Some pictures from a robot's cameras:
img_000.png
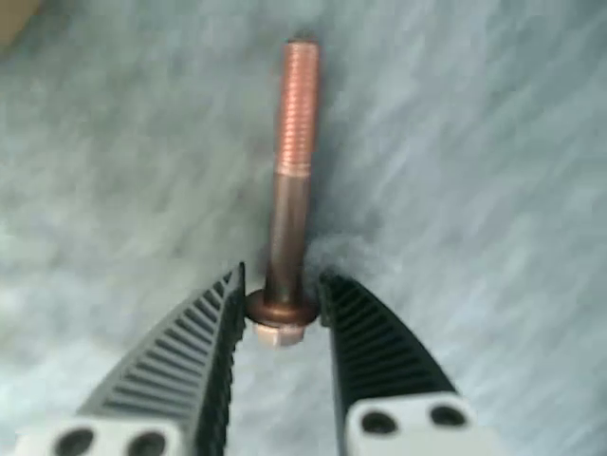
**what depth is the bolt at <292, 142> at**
4.4in.

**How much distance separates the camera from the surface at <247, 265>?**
5.2in.

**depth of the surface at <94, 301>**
5.4in.

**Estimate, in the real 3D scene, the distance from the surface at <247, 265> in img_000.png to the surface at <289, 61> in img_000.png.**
2.4in.

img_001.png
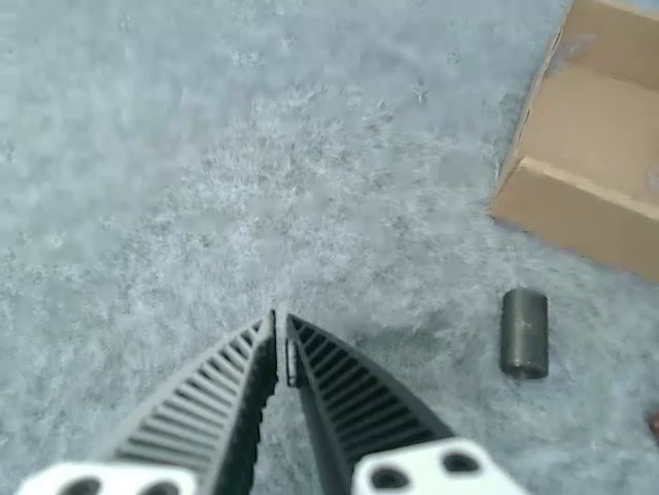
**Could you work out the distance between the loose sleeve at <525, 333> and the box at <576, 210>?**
2.5in.

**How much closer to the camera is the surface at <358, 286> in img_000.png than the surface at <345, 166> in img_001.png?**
4.8in.

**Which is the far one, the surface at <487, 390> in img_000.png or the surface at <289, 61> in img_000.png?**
The surface at <487, 390> in img_000.png.

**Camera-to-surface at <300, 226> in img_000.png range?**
4.7in.

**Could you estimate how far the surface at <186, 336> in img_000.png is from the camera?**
3.9in.

